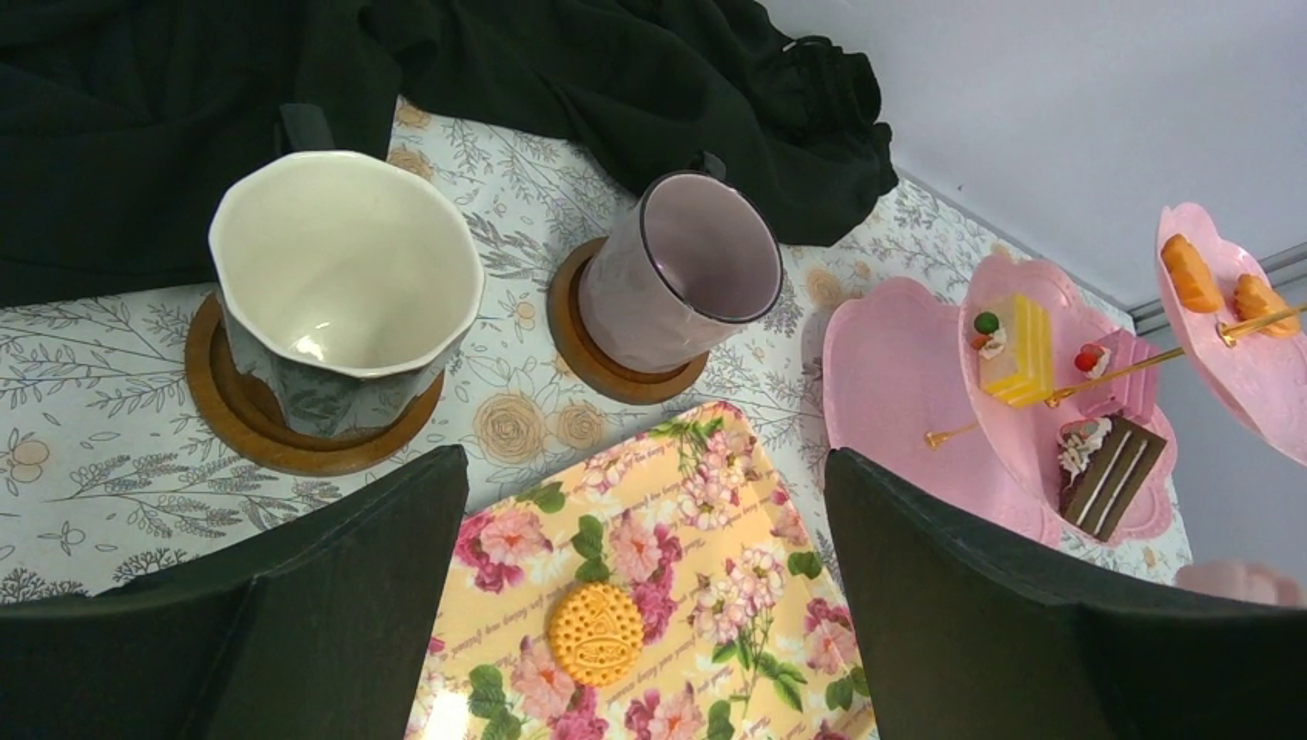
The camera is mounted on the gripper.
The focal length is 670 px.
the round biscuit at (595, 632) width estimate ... 0.05 meters
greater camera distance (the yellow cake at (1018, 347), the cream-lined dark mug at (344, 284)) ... the yellow cake
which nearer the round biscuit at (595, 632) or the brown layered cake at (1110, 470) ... the round biscuit
